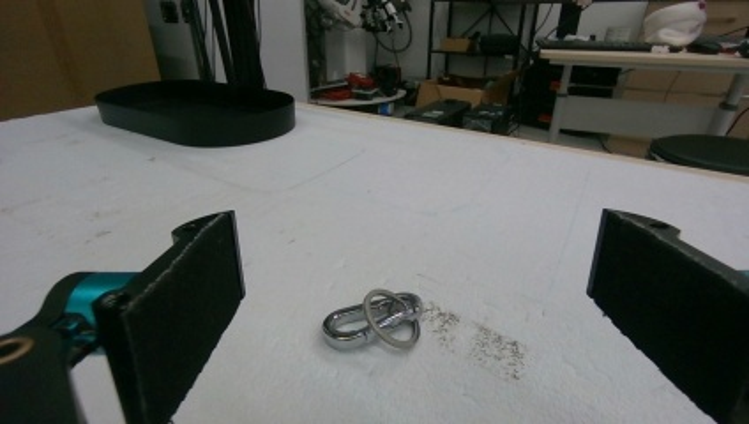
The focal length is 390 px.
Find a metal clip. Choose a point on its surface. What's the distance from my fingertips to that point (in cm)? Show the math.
Where the fingertips would meet: at (404, 233), depth ≈ 11.2 cm
Metal clip: at (394, 311), depth ≈ 17.9 cm
Ahead = object depth - fingertip depth = 17.9 - 11.2 = 6.7 cm
Right of the fingertips ≈ 0.1 cm
Down from the fingertips ≈ 4.0 cm
Distance = √(ahead² + right² + down²) = √(6.7² + 0.1² + 4.0²) = 7.8 cm
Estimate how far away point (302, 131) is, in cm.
45.5
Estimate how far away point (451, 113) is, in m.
1.70
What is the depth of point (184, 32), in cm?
204.7
